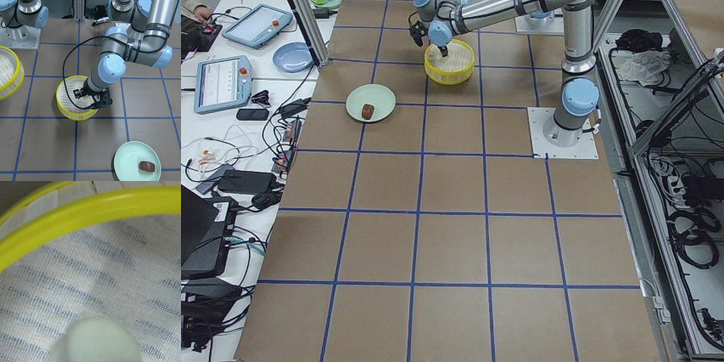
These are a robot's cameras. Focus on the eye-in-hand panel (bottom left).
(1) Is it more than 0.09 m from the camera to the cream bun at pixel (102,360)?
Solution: Yes
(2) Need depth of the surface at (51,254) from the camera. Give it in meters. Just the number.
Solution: 0.197
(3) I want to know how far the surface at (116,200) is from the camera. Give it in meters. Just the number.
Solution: 0.148
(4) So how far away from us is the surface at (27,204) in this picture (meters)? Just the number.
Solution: 0.189
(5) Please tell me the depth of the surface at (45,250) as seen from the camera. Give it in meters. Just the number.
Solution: 0.194
